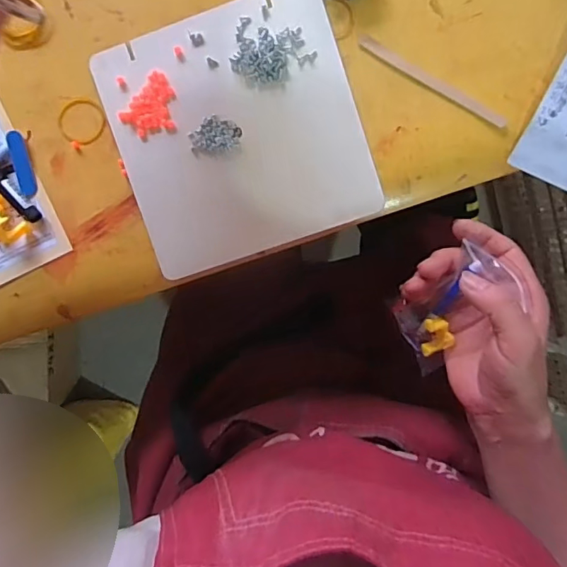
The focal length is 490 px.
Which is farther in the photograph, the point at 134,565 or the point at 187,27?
the point at 187,27

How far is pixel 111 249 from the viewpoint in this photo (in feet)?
1.264

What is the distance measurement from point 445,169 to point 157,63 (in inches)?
9.06

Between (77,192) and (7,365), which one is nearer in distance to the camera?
(77,192)

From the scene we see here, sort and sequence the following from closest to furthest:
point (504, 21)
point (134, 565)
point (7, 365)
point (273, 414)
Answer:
point (134, 565), point (504, 21), point (273, 414), point (7, 365)

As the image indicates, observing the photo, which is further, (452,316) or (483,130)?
(452,316)

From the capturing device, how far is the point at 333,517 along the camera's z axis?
263 millimetres

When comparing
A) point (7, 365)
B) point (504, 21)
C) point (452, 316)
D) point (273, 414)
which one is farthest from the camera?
point (7, 365)

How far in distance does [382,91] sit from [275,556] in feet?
1.013

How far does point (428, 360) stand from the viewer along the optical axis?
428 mm

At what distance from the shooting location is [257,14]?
35.8 cm

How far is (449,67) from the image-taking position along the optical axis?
357 millimetres

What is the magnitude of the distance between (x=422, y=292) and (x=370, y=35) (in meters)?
0.196

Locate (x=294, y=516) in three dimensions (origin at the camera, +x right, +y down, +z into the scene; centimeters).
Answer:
(0.6, 12.7, 26.8)

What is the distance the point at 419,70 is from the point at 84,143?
10.17 inches

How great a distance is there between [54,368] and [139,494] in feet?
2.147

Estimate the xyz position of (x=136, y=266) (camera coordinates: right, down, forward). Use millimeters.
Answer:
(-116, -14, 387)

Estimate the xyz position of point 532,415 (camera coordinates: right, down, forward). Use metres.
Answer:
(0.178, 0.094, 0.353)

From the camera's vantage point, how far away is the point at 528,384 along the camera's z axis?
34.6 cm

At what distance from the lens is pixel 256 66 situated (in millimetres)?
358

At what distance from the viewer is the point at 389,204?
37.3 cm

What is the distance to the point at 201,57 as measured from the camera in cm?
36.3

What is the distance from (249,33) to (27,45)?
17.1 cm
